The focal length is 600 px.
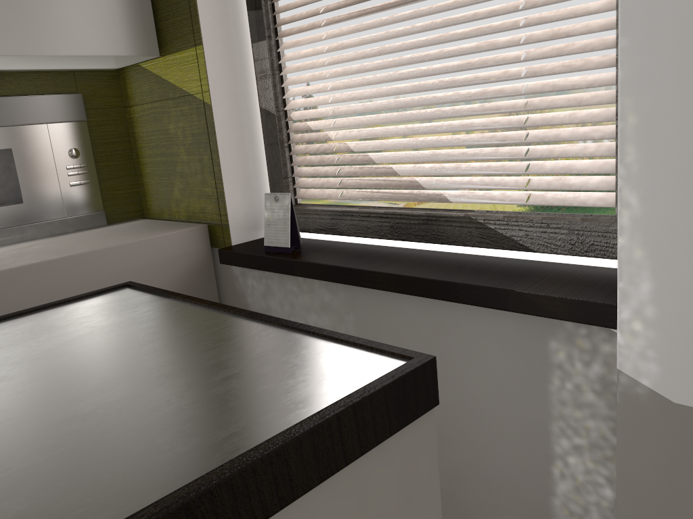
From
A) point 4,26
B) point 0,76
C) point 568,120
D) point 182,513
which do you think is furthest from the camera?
point 0,76

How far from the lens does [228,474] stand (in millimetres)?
432

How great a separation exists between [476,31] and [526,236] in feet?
1.60

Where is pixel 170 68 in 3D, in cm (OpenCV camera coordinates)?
(-57, -62, 194)

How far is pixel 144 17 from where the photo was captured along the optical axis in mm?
1888

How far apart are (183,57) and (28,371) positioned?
4.66 ft

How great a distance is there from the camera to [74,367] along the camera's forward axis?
27.0 inches

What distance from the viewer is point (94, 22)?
1780mm

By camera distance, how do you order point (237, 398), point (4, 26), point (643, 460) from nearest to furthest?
point (237, 398) < point (643, 460) < point (4, 26)

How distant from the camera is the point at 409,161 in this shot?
159cm

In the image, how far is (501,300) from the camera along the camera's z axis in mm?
1207

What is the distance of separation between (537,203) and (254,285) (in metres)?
0.92

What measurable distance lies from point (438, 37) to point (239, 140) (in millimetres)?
746

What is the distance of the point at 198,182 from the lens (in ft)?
6.50

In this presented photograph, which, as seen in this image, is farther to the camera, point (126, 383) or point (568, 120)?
point (568, 120)

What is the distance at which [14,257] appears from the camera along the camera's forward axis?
1718 mm

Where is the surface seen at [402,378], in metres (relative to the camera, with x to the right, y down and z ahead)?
(0.05, 0.11, 0.57)

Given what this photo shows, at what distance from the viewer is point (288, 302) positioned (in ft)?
5.89

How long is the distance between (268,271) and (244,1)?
86cm

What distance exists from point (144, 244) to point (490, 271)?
3.46 feet

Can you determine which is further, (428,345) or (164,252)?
(164,252)

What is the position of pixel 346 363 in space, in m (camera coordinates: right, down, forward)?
(0.00, 0.11, 0.62)

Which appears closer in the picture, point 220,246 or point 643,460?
point 643,460
